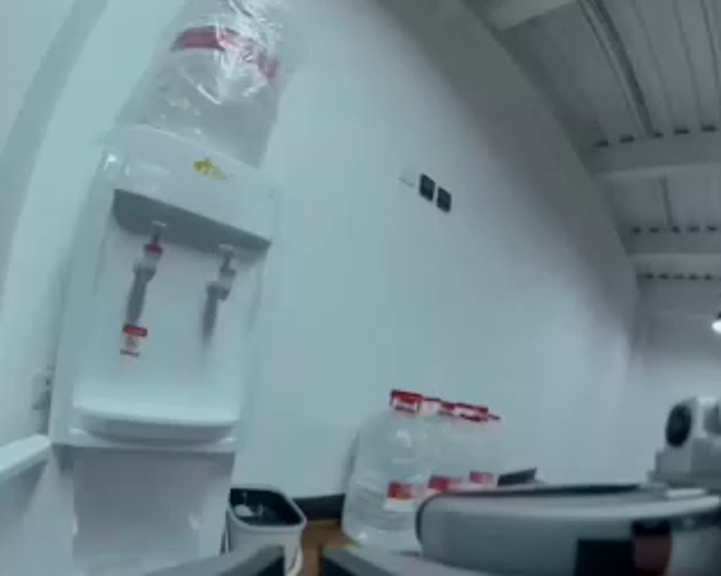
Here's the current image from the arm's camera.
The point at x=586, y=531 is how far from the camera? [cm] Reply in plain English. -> The z-distance from the camera to the point at x=586, y=531 is 7.5 centimeters.
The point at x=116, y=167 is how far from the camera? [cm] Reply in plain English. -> The z-distance from the camera to the point at x=116, y=167 is 37.0 centimeters.
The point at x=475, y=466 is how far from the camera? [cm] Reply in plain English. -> The z-distance from the camera to the point at x=475, y=466 is 114.8 centimeters.
